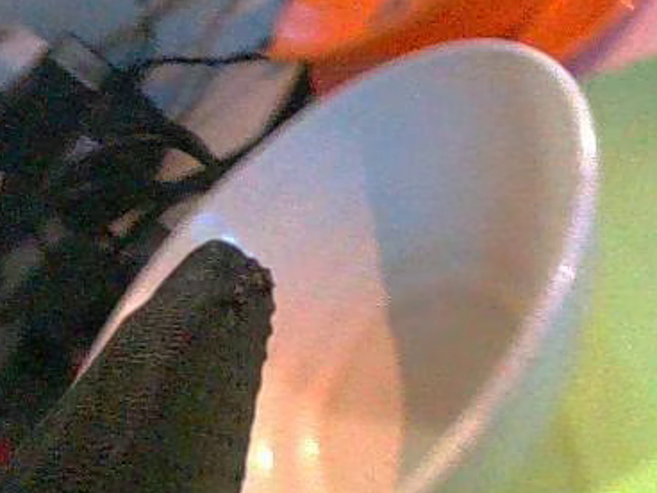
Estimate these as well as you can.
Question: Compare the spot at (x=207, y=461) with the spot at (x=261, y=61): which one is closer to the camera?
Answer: Of the spot at (x=207, y=461) and the spot at (x=261, y=61), the lower depth value goes to the spot at (x=207, y=461).

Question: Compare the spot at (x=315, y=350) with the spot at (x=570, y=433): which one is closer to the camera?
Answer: Of the spot at (x=315, y=350) and the spot at (x=570, y=433), the lower depth value goes to the spot at (x=570, y=433).

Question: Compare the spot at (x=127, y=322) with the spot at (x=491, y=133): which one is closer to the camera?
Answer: Of the spot at (x=127, y=322) and the spot at (x=491, y=133), the lower depth value goes to the spot at (x=127, y=322).

